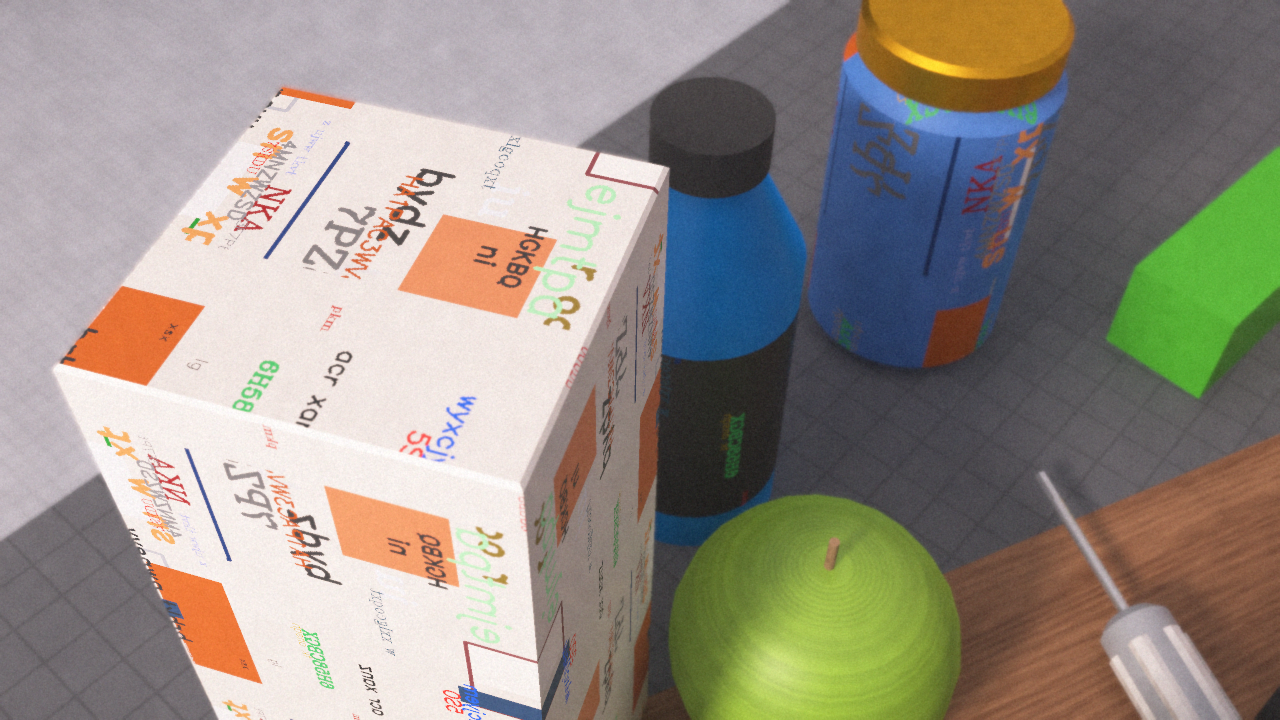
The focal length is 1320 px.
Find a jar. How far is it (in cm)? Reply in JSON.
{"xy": [934, 171], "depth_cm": 38.0}
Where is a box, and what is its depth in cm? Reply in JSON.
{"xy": [394, 419], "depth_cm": 18.5}
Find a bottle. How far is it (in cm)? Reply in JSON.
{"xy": [721, 305], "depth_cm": 32.5}
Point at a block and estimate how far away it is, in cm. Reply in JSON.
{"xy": [1208, 286], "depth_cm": 42.8}
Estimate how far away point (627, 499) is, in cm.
25.8
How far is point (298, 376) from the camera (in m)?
0.190
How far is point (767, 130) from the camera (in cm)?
30.9
